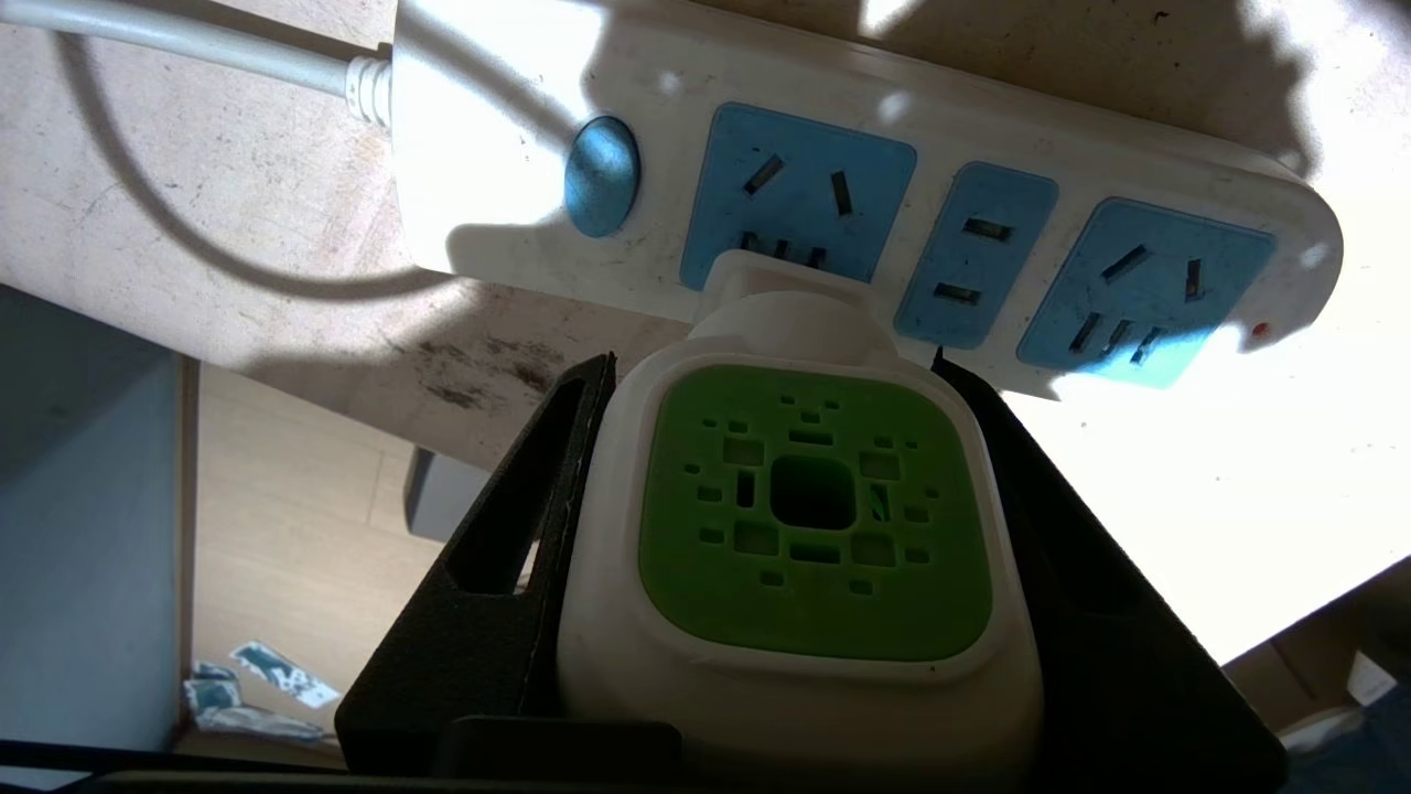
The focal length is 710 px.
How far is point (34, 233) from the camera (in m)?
0.17
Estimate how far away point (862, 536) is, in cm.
8.2
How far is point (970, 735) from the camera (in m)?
0.07
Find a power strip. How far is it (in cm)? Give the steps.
Position in the image: (661, 165)
Edges: (393, 101), (1329, 298)
Size in the image = sqrt((1329 - 393)**2 + (298 - 101)**2) = 957 px
Real size ~ 17.2 cm
Depth = focal length * real size / size in the image = 710 * 17.2 / 957 = 12.8 cm
